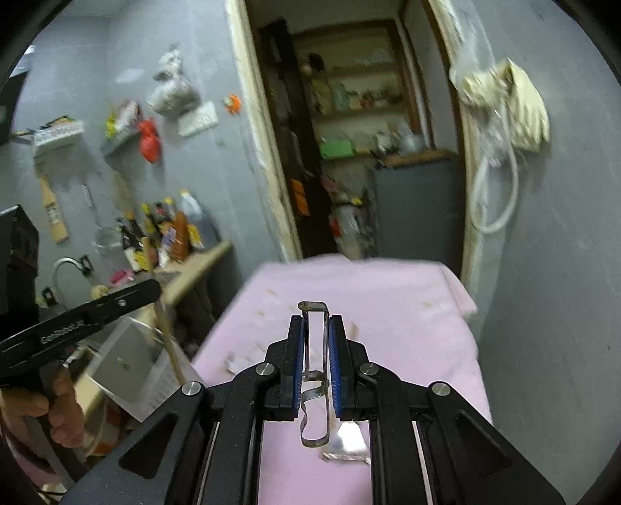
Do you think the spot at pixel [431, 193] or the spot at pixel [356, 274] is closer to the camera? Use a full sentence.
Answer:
Out of the spot at pixel [431, 193] and the spot at pixel [356, 274], closest to the camera is the spot at pixel [356, 274].
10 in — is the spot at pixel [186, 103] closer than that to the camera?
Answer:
no
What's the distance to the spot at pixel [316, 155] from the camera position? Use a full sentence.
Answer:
From the viewpoint of this photo, the spot at pixel [316, 155] is 62.1 in away.
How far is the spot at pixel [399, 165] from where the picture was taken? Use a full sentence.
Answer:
Along the camera's viewing axis, the spot at pixel [399, 165] is 39.0 in out.
